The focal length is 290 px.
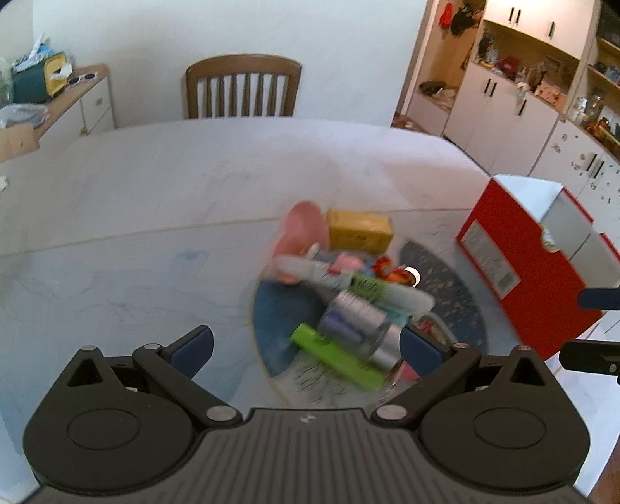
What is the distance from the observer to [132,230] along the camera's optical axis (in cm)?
29.0

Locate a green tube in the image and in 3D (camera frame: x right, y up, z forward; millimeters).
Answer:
[335, 357], at (23, -77, 221)

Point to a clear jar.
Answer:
(360, 324)

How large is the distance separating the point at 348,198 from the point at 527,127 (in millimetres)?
2122

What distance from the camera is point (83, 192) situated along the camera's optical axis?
320 millimetres

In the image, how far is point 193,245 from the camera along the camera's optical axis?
0.953ft

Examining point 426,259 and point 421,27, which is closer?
point 426,259

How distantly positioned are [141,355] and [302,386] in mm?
157

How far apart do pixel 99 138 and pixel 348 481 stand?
24.51 inches

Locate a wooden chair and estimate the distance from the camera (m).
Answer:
(242, 91), 1.026 m

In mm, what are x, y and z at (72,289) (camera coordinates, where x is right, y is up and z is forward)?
(-241, -30, 226)

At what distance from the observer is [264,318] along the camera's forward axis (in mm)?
250

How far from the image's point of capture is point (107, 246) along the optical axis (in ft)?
0.88

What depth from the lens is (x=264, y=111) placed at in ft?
3.70

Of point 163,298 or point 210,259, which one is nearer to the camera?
point 163,298

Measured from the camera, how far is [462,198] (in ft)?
1.50

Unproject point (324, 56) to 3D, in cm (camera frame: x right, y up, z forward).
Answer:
(7.6, 84.9, 99.4)

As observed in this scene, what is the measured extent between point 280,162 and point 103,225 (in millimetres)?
269

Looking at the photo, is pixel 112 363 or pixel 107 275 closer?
pixel 112 363

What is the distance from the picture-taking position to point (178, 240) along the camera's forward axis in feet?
0.96
